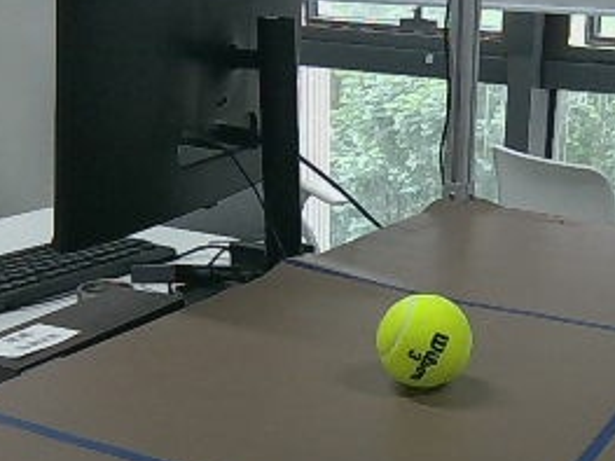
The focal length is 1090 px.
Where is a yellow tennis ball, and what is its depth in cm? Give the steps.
Pixel: (426, 340)
Edges: (377, 340), (471, 340)
Apparent size = 471 - 377 = 94 px
True size ≈ 6.6 cm
Depth = focal length · true size / apparent size = 1090 · 6.6 / 94 = 76.5 cm
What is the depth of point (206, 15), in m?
1.11
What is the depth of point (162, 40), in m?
1.04
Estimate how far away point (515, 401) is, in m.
0.77
